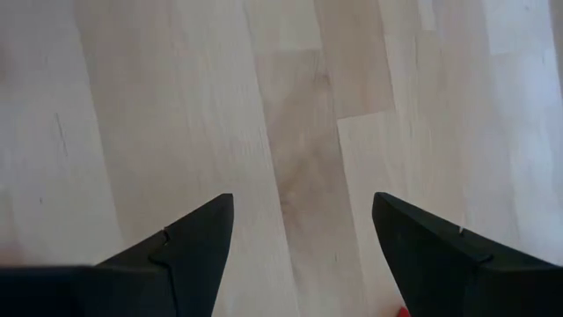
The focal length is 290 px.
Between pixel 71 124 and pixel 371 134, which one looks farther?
pixel 371 134

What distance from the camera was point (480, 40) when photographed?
220 millimetres

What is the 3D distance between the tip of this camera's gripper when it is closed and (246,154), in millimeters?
76

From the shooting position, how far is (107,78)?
157 millimetres

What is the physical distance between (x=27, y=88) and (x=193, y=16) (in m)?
0.096

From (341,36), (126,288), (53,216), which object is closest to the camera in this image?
(126,288)

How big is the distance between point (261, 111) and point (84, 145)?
10.0 centimetres

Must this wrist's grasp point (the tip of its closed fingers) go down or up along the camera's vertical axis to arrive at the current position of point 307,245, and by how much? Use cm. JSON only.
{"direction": "down", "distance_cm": 3.8}

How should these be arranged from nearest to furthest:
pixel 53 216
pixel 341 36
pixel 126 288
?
pixel 126 288
pixel 53 216
pixel 341 36

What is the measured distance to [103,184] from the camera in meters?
0.156

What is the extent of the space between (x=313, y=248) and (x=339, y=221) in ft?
0.082

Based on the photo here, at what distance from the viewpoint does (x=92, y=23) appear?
155 millimetres

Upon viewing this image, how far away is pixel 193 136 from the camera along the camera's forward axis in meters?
0.168

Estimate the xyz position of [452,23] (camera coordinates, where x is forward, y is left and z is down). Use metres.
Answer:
(0.214, -0.130, -0.101)

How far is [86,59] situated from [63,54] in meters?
0.011

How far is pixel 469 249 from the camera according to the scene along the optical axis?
0.063 meters

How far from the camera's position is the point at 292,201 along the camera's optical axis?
18.3cm

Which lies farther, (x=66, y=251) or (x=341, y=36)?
(x=341, y=36)

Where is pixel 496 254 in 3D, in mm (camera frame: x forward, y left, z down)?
(61, -47, 21)

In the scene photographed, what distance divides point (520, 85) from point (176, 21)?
26.4cm

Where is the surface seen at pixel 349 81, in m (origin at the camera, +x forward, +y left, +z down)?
(0.193, -0.047, -0.051)

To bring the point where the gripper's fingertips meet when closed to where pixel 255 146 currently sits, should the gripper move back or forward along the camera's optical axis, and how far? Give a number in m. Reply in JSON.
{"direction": "forward", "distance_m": 0.068}

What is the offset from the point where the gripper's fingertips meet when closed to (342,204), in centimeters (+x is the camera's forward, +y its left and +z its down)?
(8.2, -3.1, 1.3)

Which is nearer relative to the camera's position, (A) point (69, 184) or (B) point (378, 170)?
(A) point (69, 184)

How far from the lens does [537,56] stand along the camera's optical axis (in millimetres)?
234

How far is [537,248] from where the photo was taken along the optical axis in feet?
0.764

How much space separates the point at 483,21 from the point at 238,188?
8.95 inches
